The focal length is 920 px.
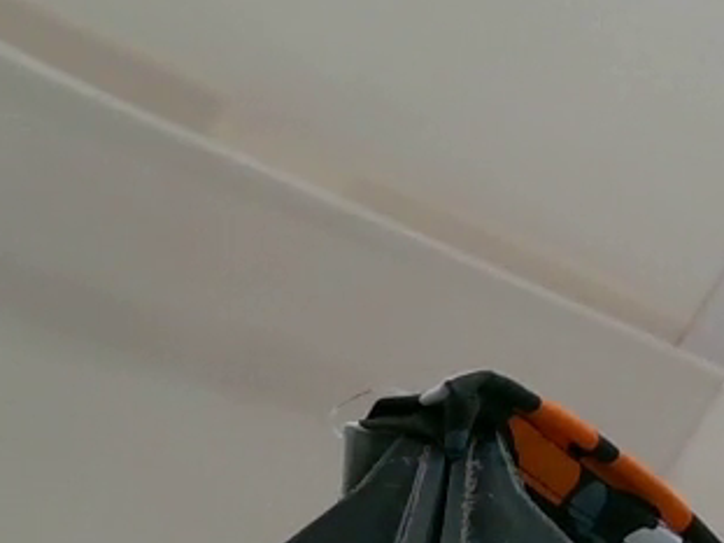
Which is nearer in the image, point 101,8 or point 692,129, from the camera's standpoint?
point 101,8

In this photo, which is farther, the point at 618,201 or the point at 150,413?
the point at 618,201

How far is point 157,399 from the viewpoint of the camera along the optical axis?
3.147 feet

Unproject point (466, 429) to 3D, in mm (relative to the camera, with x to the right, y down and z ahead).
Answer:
(16, 23, 133)

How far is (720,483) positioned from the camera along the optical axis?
1110mm

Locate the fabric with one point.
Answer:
[564, 467]

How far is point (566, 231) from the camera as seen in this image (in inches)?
42.95

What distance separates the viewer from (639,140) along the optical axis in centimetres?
106.8

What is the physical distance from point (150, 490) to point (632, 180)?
0.656 metres

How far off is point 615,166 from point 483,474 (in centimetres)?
101.3

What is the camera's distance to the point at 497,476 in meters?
0.112

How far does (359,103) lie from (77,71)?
268mm

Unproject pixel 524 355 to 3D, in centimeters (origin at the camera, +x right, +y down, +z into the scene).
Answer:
(19.3, 9.9, 105.9)

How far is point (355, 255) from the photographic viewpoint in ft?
3.122

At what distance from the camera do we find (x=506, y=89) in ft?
3.286

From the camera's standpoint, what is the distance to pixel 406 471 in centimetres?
11.5

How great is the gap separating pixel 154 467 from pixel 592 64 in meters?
0.648

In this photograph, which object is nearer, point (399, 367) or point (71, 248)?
point (71, 248)
